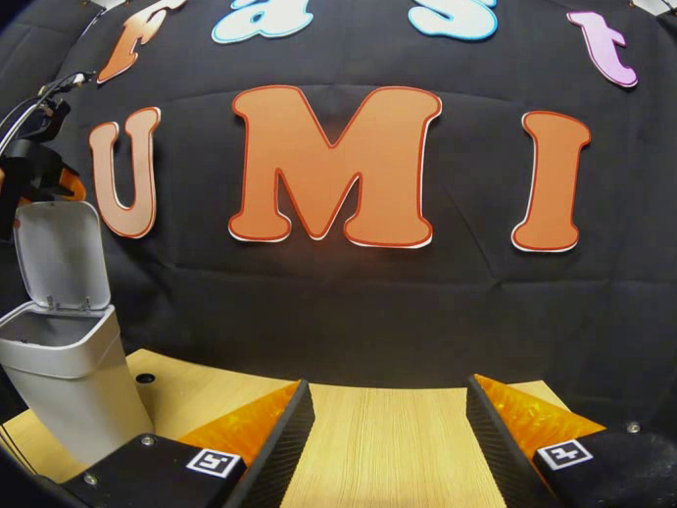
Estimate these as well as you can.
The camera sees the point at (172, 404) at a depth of 20 inches.
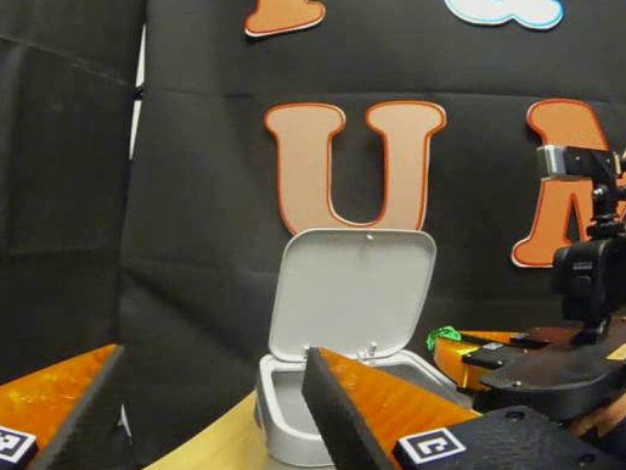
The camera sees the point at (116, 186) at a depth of 30 inches.
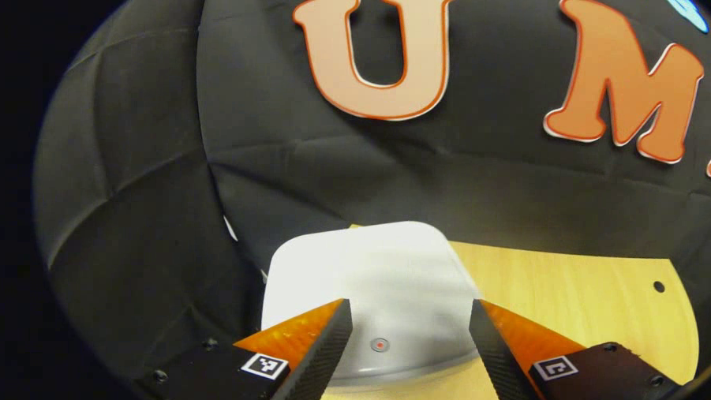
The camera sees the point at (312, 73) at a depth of 18 inches.
